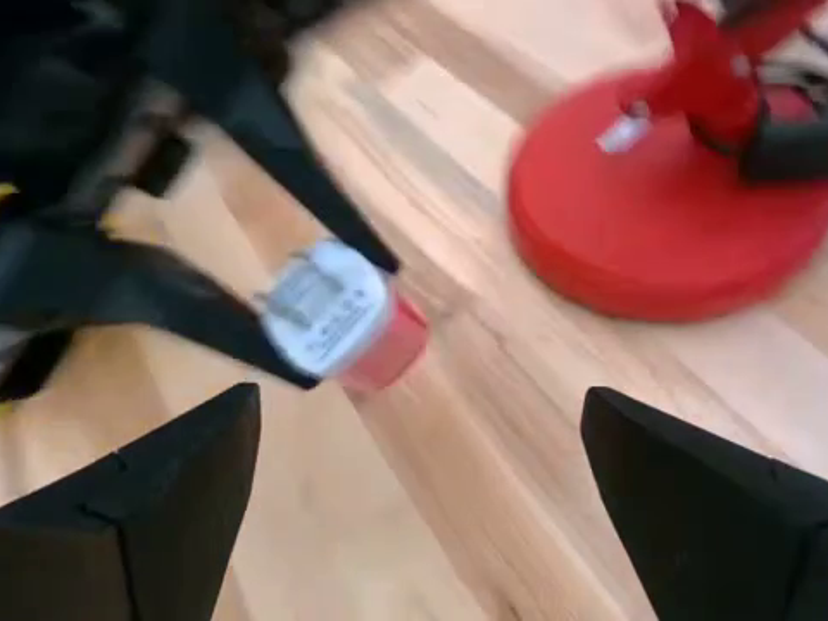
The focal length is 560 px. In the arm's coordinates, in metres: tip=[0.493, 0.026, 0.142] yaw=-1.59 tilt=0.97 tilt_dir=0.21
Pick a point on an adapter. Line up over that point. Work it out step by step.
Adapter: pixel (335, 319)
Where the gripper would land: (512, 549)
Offset right in the picture ≈ -0.023 m
Offset up in the picture ≈ 0.028 m
Picture right, in the arm's axes = (cos(yaw), sin(yaw)) = (cos(-1.59), sin(-1.59)) = (-0.019, -1.000)
Picture up, in the arm's axes = (-sin(yaw), cos(yaw)) = (1.000, -0.019)
Move = offset right × picture right + offset up × picture up = -0.023 × (-0.019, -1.000) + 0.028 × (1.000, -0.019) = (0.028, 0.022) m
Target = tip + move = (0.493, 0.026) + (0.028, 0.022) = (0.521, 0.048) m
Distance to move = √(0.028² + 0.022²) = 0.036 m
Lined up to begin with (within 0.02 m)? 0.036 ≥ 0.02, so no
